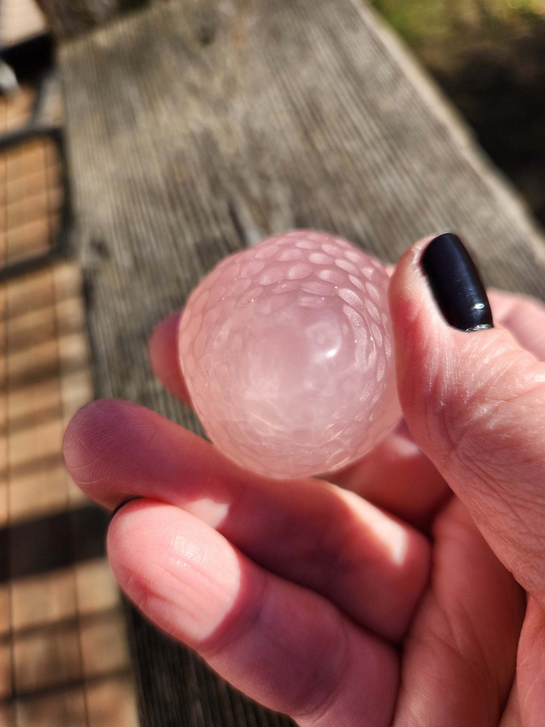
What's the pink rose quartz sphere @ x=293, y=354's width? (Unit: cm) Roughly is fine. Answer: 3 centimetres
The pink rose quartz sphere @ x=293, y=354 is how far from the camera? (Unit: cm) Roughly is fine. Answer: 11 centimetres
